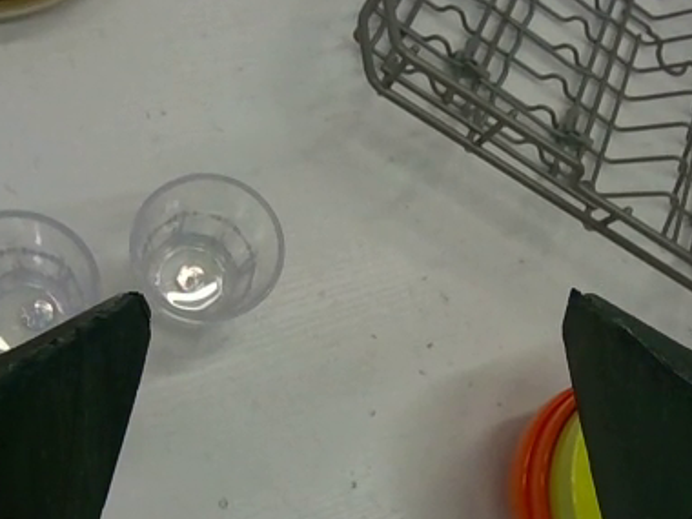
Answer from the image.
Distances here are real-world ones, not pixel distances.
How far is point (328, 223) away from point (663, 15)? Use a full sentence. A string stretched from point (328, 223) to point (663, 15) would measure 0.331 meters.
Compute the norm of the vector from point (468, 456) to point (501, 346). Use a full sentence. Between point (468, 456) and point (501, 346), the distance is 0.065 meters.
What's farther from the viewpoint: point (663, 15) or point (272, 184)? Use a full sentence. Looking at point (663, 15) and point (272, 184), the one further back is point (663, 15).
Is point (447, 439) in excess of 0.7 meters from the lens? No.
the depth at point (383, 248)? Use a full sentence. The range from the camera to point (383, 248) is 0.403 meters.
